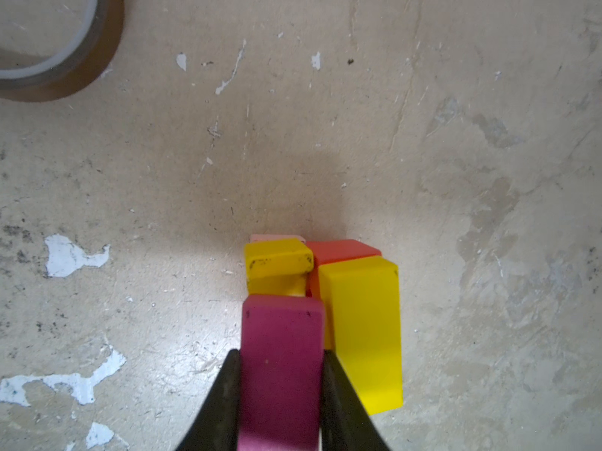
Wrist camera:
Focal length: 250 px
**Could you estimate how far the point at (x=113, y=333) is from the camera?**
Roughly 132 millimetres

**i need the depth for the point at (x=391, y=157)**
Roughly 160 millimetres

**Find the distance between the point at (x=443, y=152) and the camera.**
Roughly 169 millimetres

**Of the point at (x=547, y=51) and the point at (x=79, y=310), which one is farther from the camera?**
The point at (x=547, y=51)

